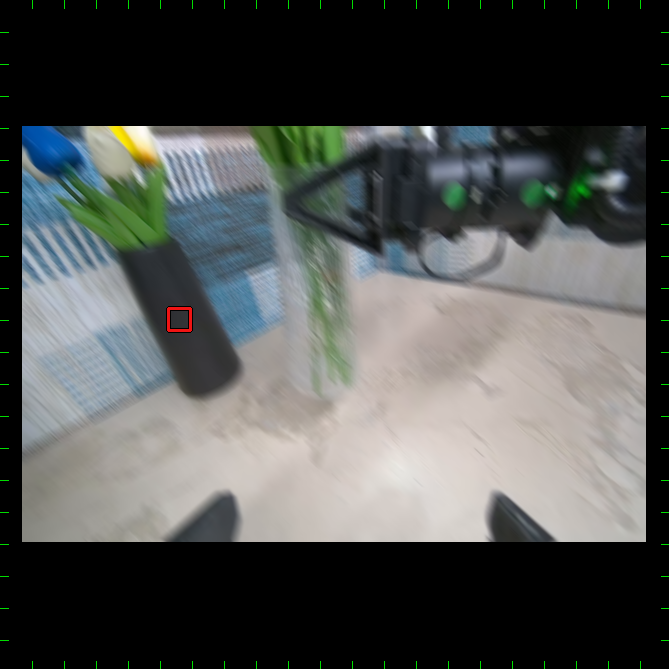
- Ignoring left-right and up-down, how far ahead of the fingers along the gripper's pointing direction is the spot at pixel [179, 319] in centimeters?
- 28.8 cm
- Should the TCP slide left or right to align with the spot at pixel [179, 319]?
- Left
